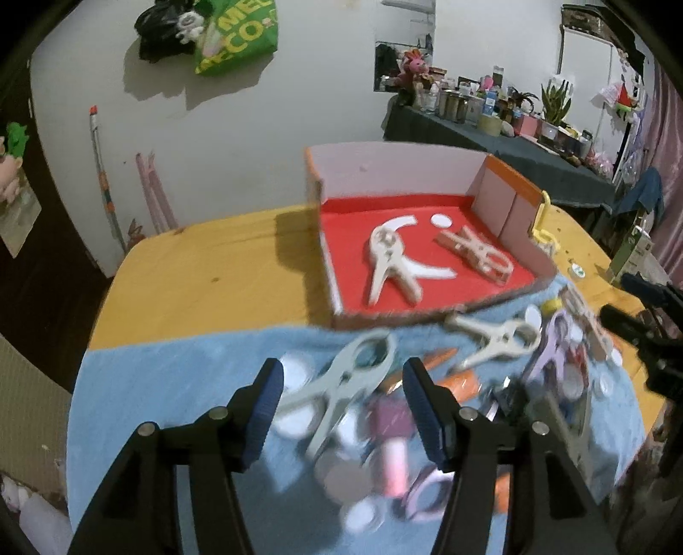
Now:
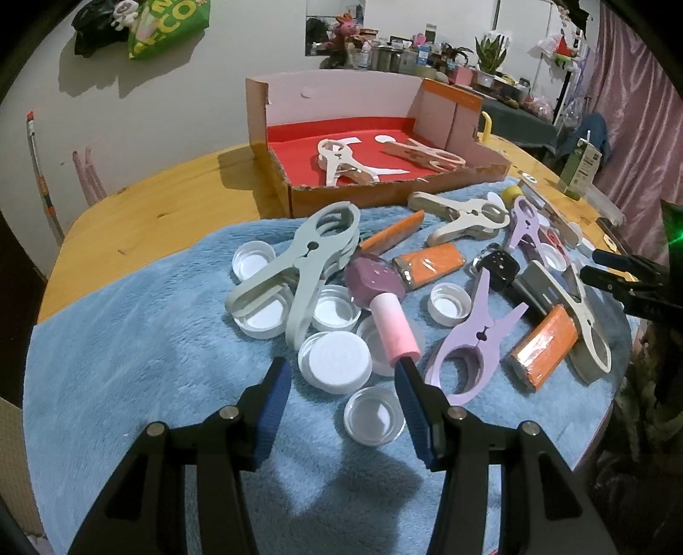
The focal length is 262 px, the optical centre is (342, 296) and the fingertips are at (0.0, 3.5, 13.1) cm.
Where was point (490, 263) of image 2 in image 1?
[502, 397]
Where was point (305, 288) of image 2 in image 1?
[332, 417]
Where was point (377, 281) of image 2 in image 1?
[391, 426]
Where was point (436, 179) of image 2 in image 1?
[475, 303]
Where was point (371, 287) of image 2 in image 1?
[384, 432]
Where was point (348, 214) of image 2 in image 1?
[383, 347]
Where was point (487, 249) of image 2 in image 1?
[506, 379]
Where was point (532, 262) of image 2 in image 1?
[545, 394]
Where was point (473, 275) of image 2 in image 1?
[484, 404]
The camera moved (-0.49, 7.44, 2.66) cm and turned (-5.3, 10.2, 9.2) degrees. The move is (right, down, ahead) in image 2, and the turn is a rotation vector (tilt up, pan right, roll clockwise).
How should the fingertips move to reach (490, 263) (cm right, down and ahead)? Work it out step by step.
In image 1: (502, 397)
Lens distortion: too large to triangulate
Depth by eye ≈ 18.2 cm
Right of the camera ≈ 11.7 cm
Down from the camera ≈ -2.6 cm
From the fingertips = (right, down, depth) - fingertips = (11.7, -2.6, 18.2) - (0.0, 3.5, 13.1) = (11.7, -6.1, 5.1) cm
Between the fingers? no
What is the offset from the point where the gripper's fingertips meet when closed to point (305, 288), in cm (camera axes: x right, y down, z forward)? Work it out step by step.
In image 1: (332, 417)
Lens distortion: too large to triangulate
Depth by eye ≈ 14.4 cm
Right of the camera = (x - centre x) * depth / focal length = (305 - 342) * 14.4 / 262 = -2.0 cm
Down from the camera = (y - centre y) * depth / focal length = (288 - 296) * 14.4 / 262 = -0.4 cm
From the fingertips = (right, down, depth) - fingertips = (-2.0, -0.4, 14.4) - (0.0, 3.5, 13.1) = (-2.0, -3.9, 1.3) cm
Between the fingers? no
